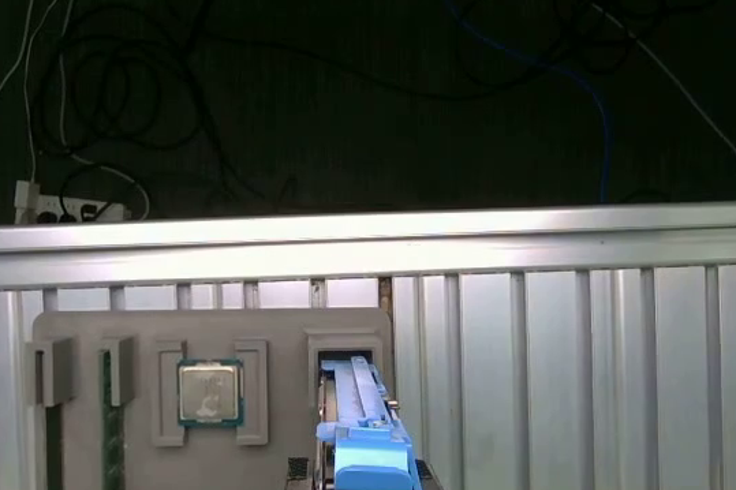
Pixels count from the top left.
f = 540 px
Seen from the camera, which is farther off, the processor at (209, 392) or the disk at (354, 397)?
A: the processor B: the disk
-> A
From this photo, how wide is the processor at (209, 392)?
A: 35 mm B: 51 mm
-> A
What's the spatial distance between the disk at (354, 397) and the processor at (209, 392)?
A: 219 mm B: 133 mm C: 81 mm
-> B
